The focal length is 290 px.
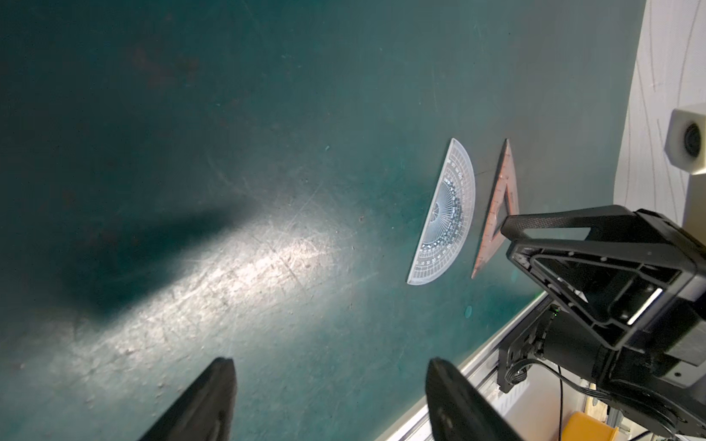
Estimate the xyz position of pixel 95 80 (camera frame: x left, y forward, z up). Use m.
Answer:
(0.086, 0.089, 0.044)

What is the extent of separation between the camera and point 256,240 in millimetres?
136

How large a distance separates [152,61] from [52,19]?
2.6 centimetres

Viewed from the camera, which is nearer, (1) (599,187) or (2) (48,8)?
(2) (48,8)

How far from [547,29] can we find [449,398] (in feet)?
1.032

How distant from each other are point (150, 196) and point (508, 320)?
1.210ft

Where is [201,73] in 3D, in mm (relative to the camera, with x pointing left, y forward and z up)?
(60, 108, 54)

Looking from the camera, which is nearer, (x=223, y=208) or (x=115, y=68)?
(x=115, y=68)

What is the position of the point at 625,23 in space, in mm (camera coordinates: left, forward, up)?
(-349, 392, 238)

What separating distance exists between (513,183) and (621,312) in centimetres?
12.6

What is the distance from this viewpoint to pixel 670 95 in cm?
47.0

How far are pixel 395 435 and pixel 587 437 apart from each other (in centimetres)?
57.3

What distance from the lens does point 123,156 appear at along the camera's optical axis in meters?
0.098

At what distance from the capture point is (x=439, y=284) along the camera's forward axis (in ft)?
0.791

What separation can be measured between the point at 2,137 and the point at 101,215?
0.106ft

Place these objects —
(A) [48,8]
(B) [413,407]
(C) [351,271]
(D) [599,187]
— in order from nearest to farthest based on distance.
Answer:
(A) [48,8], (C) [351,271], (B) [413,407], (D) [599,187]

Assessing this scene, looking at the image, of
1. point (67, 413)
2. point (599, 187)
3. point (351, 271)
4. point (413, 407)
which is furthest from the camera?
point (599, 187)

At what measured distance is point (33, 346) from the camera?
0.303 feet

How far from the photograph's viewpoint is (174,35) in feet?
0.328

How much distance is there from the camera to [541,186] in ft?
1.076

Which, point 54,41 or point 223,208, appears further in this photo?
point 223,208

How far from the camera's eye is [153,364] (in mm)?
118

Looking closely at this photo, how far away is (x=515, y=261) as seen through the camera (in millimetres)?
240
